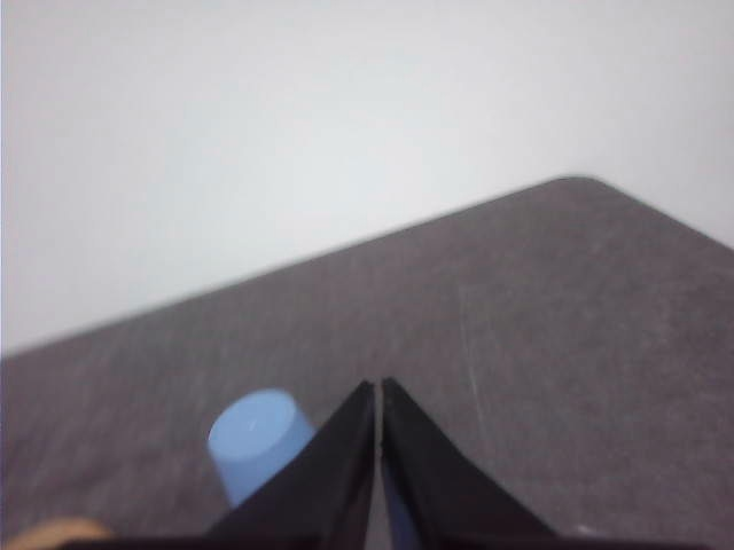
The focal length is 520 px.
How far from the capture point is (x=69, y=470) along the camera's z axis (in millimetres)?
503

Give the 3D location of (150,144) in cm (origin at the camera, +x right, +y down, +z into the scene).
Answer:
(-29.2, -16.6, 67.2)

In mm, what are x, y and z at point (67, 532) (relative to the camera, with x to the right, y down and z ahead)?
(-248, 207, 415)

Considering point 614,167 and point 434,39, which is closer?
point 434,39

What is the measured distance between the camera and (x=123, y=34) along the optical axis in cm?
60.9

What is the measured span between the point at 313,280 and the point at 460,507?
2.115ft

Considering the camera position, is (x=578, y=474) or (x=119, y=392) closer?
(x=578, y=474)

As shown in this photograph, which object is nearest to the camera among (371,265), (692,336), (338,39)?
(692,336)

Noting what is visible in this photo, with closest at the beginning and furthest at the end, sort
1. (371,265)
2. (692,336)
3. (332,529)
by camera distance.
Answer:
1. (332,529)
2. (692,336)
3. (371,265)

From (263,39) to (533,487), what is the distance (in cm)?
56.3

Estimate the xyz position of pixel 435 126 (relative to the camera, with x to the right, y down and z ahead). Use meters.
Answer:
(0.078, -0.199, 0.700)

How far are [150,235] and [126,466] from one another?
34.9 centimetres

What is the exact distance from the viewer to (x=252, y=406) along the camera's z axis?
0.337 meters

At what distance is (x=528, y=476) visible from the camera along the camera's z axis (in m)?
0.363

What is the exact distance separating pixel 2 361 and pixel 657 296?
855 millimetres

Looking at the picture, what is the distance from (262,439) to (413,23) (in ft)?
1.747

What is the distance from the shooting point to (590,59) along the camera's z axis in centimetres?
67.4

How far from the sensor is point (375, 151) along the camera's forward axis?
2.322ft

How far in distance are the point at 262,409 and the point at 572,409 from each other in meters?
0.236

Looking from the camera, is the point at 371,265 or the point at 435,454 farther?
the point at 371,265

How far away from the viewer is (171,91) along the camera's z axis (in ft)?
2.112

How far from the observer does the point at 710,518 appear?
1.002 feet

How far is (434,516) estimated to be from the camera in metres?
0.071
